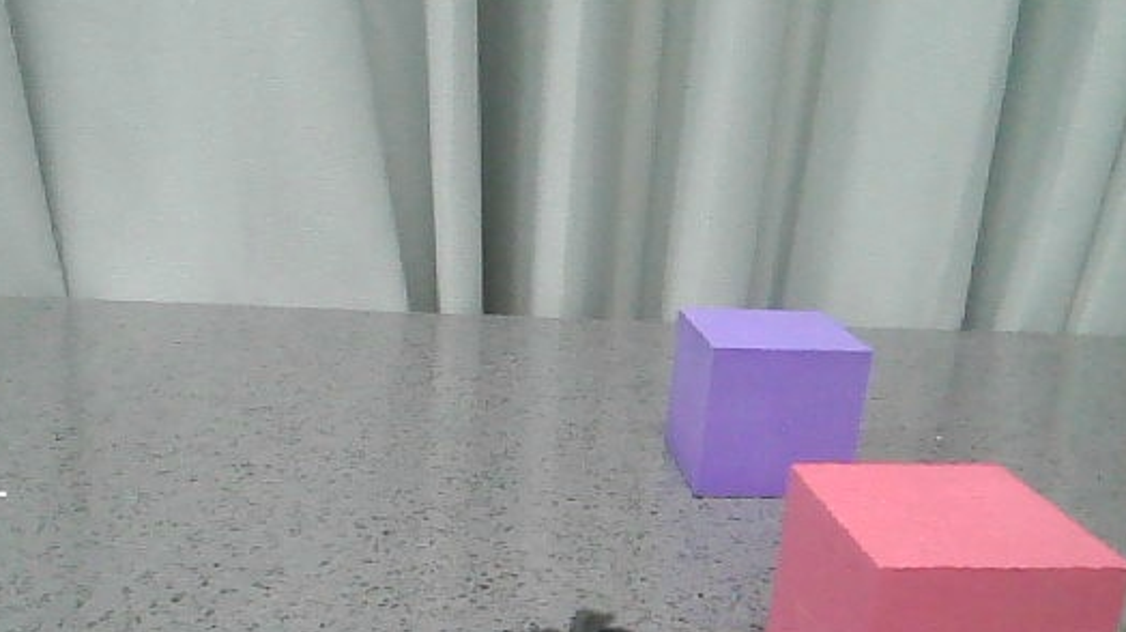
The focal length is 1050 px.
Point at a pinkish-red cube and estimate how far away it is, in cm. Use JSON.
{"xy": [942, 630], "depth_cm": 23.6}
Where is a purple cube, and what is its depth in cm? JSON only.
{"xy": [766, 396], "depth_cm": 39.0}
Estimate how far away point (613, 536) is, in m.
0.368
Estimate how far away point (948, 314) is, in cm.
67.6
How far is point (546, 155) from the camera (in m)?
0.635
